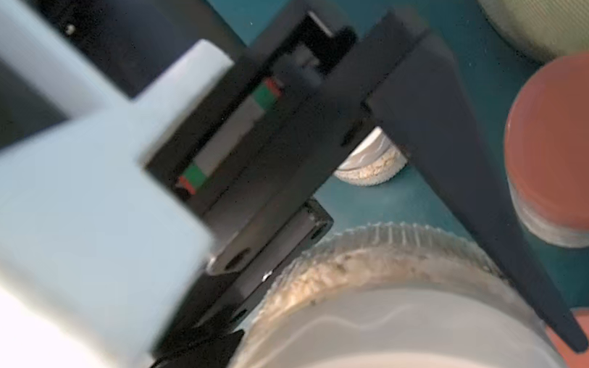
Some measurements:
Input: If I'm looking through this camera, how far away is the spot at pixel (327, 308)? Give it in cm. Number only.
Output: 8.1
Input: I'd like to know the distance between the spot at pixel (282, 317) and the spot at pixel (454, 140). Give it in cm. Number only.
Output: 4.8
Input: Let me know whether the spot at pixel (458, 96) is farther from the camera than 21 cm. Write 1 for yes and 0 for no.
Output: 0
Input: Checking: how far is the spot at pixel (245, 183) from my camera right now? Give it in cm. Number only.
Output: 10.5
